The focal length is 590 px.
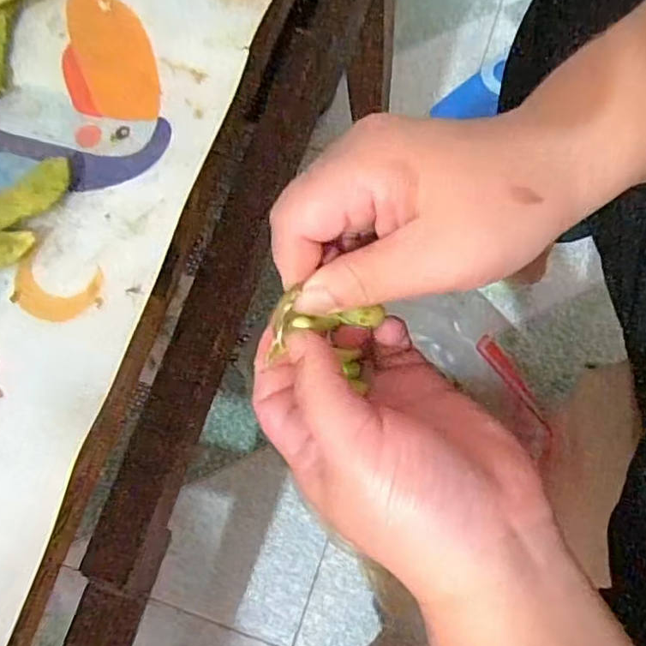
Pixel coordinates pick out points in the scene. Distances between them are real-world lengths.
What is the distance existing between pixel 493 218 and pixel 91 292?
5.26 inches

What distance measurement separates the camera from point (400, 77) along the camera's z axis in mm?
822

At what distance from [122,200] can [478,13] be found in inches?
33.03

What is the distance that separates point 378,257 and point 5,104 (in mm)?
147

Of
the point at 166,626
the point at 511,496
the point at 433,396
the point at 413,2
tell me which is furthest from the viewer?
the point at 413,2

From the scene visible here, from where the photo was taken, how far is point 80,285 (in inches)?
7.77

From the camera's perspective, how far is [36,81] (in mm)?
226

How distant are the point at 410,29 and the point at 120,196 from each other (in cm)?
78.3

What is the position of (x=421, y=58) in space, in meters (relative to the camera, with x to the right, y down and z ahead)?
(0.141, -0.371, 0.851)

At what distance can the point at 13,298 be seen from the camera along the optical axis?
0.20 m

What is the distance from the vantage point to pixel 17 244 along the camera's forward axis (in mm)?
200

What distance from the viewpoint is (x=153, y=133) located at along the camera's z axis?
21.5 centimetres

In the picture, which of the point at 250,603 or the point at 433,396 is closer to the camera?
the point at 433,396

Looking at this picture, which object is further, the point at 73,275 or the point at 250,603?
the point at 250,603

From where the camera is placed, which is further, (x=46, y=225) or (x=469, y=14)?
(x=469, y=14)

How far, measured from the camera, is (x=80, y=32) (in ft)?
0.76

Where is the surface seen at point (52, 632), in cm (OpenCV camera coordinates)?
(-14.1, 16.2, 30.2)

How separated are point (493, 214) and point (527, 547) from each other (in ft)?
0.35

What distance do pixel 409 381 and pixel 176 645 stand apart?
54.7 centimetres

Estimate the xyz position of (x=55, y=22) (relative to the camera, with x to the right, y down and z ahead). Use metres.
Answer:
(-0.101, -0.113, 0.234)

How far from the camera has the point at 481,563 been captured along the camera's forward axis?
0.563 ft

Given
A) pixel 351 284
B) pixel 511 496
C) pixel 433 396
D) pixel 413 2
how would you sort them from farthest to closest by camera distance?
pixel 413 2 → pixel 433 396 → pixel 351 284 → pixel 511 496

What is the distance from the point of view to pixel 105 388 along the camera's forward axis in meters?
0.19
